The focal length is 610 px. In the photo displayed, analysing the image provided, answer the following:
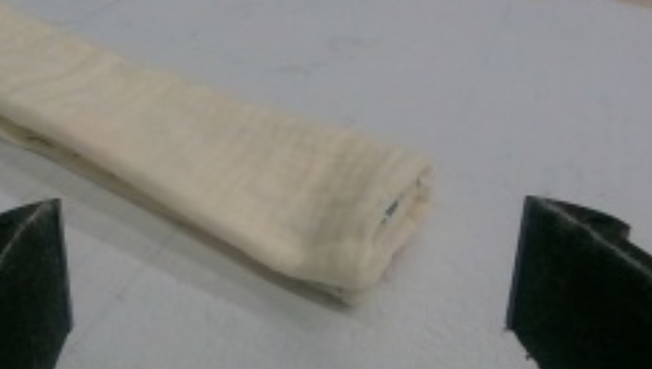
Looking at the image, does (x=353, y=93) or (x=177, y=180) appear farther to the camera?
(x=353, y=93)

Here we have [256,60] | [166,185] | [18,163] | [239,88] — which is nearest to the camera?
[166,185]

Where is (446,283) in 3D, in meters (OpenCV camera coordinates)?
(0.041, 0.035, 0.221)

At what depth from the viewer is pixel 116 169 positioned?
212 mm

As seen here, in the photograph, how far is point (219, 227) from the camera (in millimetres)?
204

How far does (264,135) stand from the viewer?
0.783 ft

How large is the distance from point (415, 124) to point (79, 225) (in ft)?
0.520

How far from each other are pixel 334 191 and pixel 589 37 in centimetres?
23.9

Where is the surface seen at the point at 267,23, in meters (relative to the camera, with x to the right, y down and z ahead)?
(-0.035, -0.092, 0.350)

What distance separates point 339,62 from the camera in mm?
326

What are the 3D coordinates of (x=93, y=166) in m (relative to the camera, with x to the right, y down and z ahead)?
(-0.095, -0.008, 0.238)

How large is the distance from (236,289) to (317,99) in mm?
124

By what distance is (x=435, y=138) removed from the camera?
287mm

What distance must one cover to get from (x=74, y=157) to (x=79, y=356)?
0.313 feet

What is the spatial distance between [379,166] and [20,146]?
147 mm

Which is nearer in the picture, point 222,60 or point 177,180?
point 177,180

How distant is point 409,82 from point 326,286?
148mm

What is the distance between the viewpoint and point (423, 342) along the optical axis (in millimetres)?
200

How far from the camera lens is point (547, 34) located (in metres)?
0.380

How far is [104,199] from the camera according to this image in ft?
0.738

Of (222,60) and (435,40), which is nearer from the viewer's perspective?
(222,60)

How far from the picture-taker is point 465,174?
27.0 centimetres

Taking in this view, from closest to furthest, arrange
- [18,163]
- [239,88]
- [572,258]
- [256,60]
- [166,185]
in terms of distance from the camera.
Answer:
1. [572,258]
2. [166,185]
3. [18,163]
4. [239,88]
5. [256,60]
